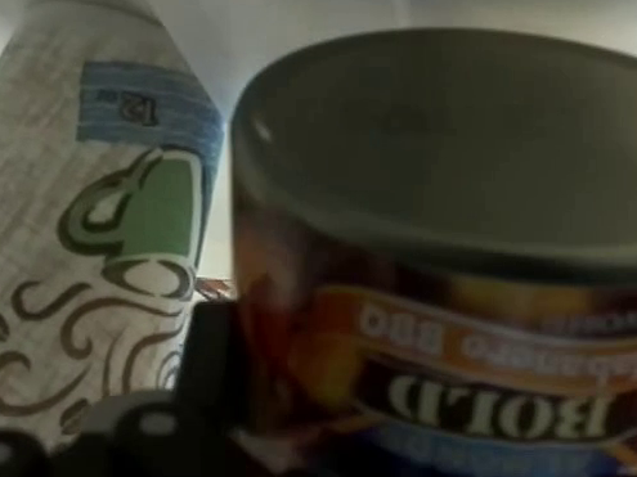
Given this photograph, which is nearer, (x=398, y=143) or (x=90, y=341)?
(x=398, y=143)

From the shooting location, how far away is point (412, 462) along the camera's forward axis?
0.121 meters

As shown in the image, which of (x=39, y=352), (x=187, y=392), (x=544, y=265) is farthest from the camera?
(x=39, y=352)

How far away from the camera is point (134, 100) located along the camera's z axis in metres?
0.222

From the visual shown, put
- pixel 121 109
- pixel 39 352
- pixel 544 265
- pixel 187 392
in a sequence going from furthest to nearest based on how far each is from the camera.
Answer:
pixel 121 109, pixel 39 352, pixel 187 392, pixel 544 265

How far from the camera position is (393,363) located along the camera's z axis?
115mm

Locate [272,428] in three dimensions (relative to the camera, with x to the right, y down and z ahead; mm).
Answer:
(-7, 27, 133)

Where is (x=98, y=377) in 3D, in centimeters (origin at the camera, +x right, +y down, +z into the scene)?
(-4.7, 3.0, 20.1)

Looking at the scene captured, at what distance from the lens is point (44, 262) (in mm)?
203

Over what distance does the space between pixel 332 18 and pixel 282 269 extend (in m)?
0.100

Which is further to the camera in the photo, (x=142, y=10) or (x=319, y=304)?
(x=142, y=10)

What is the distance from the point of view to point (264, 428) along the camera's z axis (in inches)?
5.33

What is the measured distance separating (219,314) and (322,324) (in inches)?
1.37

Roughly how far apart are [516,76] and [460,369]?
0.055 m

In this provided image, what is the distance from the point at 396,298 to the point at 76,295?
0.363 feet

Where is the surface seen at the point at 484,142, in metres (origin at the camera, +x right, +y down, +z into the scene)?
(0.023, -0.013, 0.130)

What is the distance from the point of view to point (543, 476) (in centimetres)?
11.9

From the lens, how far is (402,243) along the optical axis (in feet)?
0.357

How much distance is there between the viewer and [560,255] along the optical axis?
107 mm

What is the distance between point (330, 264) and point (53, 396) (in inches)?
4.06

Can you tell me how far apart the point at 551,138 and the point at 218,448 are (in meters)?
0.062

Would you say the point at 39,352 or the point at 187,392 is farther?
the point at 39,352

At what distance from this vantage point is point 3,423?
7.47 inches
